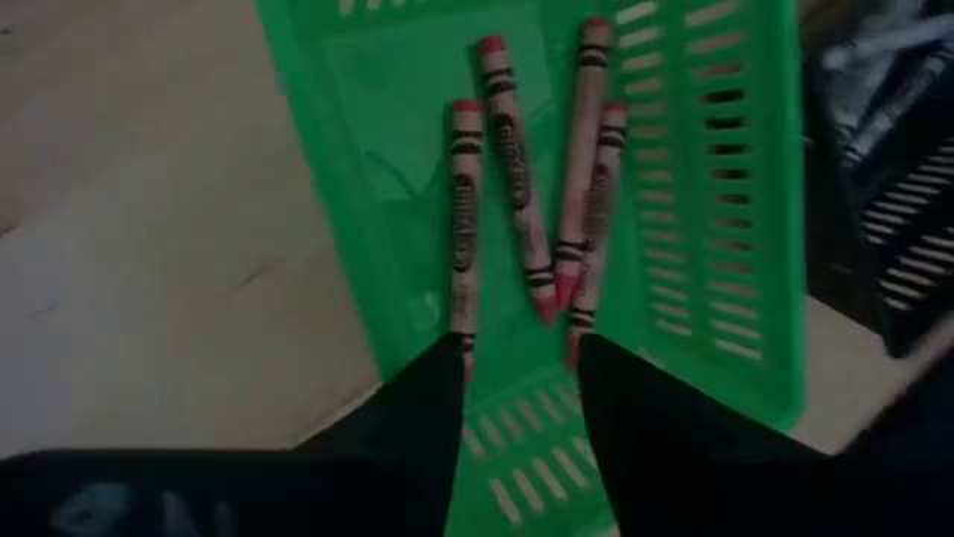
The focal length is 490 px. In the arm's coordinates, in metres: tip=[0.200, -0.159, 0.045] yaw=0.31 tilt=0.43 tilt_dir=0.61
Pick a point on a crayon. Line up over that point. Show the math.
Crayon: at (495, 57)
Spot straight below the gripper: (455, 305)
Offset right in the image: about 0.014 m
Offset up in the image: about 0.072 m
Image right, in the arm's axes = (cos(yaw), sin(yaw)) = (cos(0.31), sin(0.31)) = (0.952, 0.305)
Image up, in the arm's axes = (-sin(yaw), cos(yaw)) = (-0.305, 0.952)
Move = offset right * image right + offset up * image up = 0.014 * (0.952, 0.305) + 0.072 * (-0.305, 0.952) = (-0.009, 0.073) m
Target = tip + move = (0.200, -0.159) + (-0.009, 0.073) = (0.191, -0.086) m
Distance to move = sqrt((-0.009)^2 + 0.073^2) = 0.074 m
Already lined up (within 0.02 m)? 0.074 >= 0.02, so no
